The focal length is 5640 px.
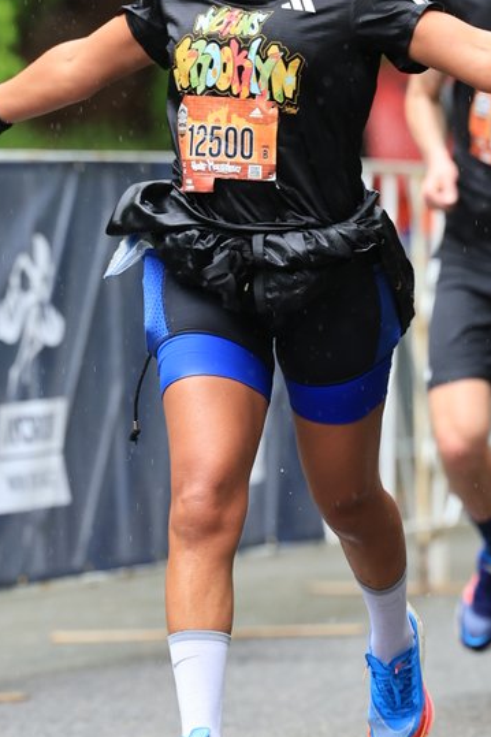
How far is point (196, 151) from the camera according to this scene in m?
11.3

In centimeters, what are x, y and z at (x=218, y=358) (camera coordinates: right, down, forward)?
(-5, -2, 1132)

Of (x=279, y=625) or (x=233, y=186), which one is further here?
(x=279, y=625)

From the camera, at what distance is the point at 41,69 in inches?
470

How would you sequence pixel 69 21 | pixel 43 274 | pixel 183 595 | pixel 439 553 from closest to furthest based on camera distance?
pixel 183 595 < pixel 43 274 < pixel 439 553 < pixel 69 21

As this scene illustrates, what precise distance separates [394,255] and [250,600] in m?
12.9

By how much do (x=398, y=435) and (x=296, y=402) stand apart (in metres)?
16.2

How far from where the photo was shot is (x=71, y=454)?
1984cm

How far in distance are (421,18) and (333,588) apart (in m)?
14.4

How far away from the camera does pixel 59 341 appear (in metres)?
19.8

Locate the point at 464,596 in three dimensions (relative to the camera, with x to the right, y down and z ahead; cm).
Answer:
(66, 69, 1696)

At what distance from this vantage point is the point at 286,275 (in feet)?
36.8

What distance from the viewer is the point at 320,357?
1156 cm

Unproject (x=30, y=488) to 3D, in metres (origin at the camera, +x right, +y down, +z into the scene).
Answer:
(-0.74, 0.41, 19.33)

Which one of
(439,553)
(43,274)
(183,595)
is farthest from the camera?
(439,553)

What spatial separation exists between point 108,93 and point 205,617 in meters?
34.1

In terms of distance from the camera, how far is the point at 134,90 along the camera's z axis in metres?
45.4

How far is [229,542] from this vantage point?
11154mm

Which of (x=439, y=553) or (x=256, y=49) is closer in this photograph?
(x=256, y=49)

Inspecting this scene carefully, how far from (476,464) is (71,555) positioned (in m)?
3.70

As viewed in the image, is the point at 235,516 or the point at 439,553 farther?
the point at 439,553

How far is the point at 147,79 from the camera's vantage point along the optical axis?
45798 millimetres

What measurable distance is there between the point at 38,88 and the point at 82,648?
917 cm
